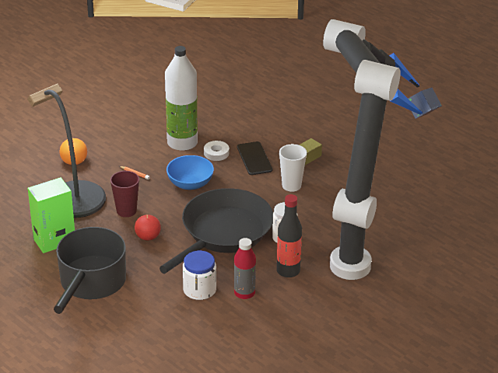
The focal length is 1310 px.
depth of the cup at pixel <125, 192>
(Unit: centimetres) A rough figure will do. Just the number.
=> 343
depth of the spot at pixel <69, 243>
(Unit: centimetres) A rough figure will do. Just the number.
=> 330
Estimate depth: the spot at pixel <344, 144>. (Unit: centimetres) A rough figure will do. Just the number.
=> 377
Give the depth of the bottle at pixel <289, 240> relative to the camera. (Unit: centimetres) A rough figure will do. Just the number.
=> 324
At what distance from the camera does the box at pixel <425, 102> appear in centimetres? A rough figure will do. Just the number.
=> 354
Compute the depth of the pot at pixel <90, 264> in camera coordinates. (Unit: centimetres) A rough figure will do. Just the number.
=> 334
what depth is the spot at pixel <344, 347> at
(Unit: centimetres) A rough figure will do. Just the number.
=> 311
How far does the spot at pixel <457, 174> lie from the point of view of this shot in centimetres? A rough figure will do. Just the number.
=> 366
